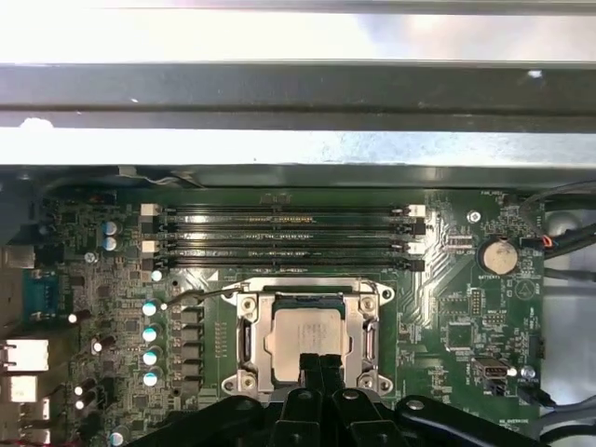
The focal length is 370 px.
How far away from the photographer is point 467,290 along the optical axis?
221 millimetres

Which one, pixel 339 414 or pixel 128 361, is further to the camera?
pixel 128 361

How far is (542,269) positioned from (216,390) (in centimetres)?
21.0

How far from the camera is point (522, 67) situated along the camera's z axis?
0.218 feet

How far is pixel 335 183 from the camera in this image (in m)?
0.207

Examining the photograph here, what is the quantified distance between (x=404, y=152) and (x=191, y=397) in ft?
0.683

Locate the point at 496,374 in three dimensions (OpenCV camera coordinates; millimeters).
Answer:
(116, 85, 210)

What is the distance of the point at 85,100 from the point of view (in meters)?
0.068

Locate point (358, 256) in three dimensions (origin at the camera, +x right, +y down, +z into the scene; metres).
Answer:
(0.037, 0.017, 0.219)

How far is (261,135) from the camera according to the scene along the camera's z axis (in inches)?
2.74

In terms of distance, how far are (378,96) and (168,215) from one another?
17.0cm

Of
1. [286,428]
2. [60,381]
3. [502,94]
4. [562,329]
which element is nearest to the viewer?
[502,94]

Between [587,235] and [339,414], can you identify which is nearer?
[339,414]

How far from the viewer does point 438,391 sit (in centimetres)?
22.3

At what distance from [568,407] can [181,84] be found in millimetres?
237

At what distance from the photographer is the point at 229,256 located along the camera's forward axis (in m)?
0.219

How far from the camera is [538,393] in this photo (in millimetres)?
217

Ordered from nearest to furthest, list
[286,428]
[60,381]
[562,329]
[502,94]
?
[502,94]
[286,428]
[60,381]
[562,329]

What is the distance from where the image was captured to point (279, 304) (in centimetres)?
21.5

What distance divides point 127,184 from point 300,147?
0.566ft

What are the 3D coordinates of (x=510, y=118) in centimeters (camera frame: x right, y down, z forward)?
(4.2, -2.1, 7.1)
